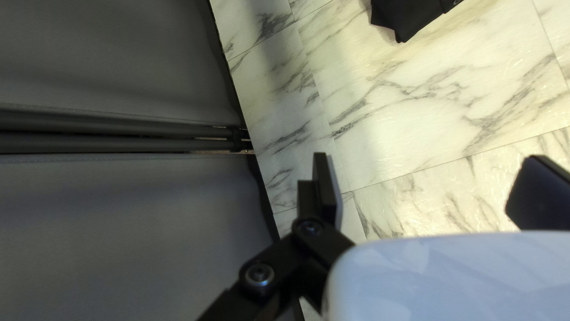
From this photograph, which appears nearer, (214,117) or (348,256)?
(348,256)

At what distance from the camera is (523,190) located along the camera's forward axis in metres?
0.137

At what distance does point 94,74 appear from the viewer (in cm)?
39.8

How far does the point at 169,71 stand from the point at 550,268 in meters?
0.539

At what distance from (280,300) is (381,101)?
17.82 inches

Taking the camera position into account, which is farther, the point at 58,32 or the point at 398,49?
the point at 398,49

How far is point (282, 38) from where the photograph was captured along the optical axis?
1.872ft

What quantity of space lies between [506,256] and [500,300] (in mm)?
13

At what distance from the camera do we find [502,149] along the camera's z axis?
431 mm

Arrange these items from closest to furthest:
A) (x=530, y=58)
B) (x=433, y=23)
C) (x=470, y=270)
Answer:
(x=470, y=270) < (x=530, y=58) < (x=433, y=23)

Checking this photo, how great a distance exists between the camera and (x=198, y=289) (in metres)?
0.432

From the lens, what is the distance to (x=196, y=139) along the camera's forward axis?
52.5 cm

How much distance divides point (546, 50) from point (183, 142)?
50.7 cm

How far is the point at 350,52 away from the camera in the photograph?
1.700 ft

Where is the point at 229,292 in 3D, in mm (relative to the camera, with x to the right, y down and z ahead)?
(-16, 35, 92)

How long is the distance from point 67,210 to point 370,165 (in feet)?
1.328

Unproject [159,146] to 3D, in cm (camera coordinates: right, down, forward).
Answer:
(-17.8, -3.1, 45.0)

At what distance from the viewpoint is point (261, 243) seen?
22.95 inches

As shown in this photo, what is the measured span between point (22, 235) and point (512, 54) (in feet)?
1.936

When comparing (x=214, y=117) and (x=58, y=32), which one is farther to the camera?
(x=214, y=117)

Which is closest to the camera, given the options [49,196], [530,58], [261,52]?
[49,196]

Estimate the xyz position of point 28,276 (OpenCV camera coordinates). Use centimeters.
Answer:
(-22.7, 9.5, 28.2)

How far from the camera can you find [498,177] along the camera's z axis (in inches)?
17.14
